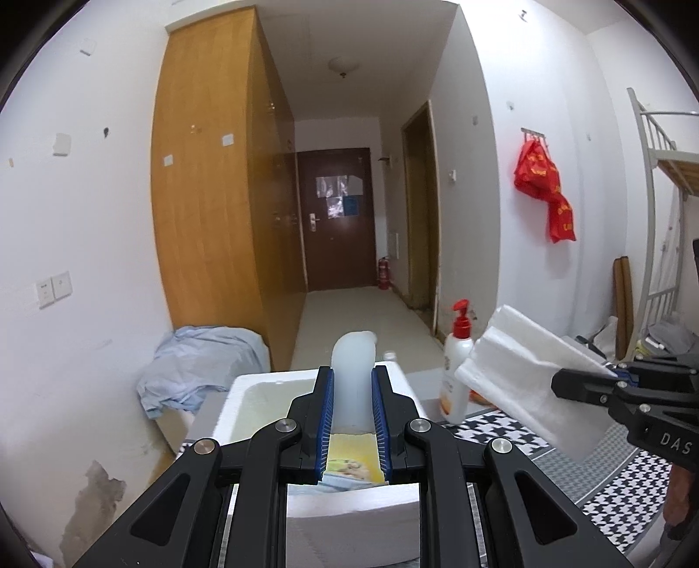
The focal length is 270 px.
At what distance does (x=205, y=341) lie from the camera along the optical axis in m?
1.215

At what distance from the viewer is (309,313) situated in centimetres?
303.0

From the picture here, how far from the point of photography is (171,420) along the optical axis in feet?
2.977

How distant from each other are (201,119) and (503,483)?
5.222 ft

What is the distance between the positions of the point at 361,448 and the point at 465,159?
5.624 ft

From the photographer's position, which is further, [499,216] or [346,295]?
[346,295]

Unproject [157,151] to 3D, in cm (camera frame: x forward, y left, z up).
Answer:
(99.8, 105.0, 82.6)

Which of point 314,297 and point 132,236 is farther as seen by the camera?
point 314,297

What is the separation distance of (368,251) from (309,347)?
2.011 metres

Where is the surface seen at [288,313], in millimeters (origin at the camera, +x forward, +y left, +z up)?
(2163, 512, -78)

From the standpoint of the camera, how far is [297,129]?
3189 mm

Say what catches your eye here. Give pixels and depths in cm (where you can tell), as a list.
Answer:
- foam box [404, 388]
- soft white tube [353, 372]: 12.5 cm

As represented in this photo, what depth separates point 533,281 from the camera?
132.8 cm

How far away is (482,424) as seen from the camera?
1.201ft

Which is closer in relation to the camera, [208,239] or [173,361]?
[173,361]

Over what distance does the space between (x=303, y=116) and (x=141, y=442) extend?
3907 millimetres

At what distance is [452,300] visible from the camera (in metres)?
1.928

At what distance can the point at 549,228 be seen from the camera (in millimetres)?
1229
